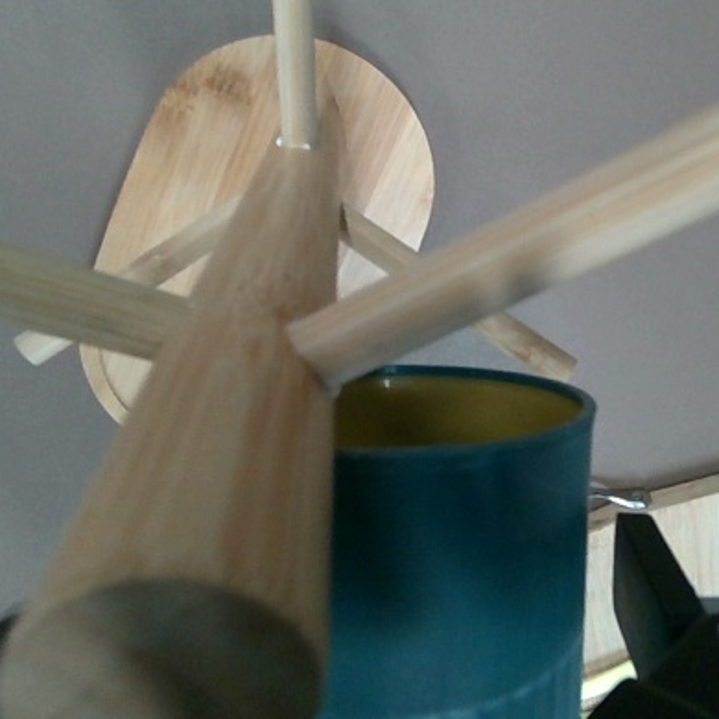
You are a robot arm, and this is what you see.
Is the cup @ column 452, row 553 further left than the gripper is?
no
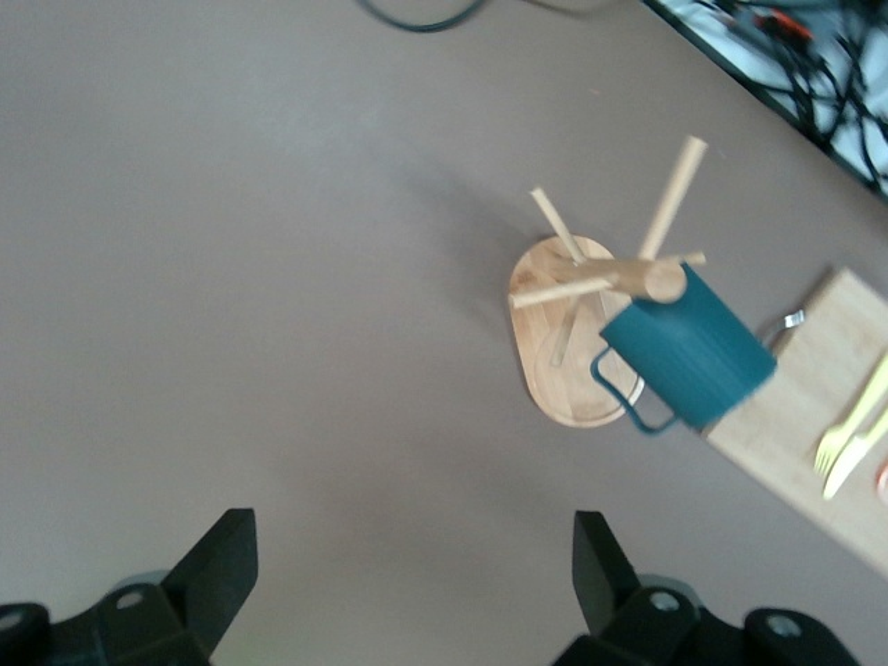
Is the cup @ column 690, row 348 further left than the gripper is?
no
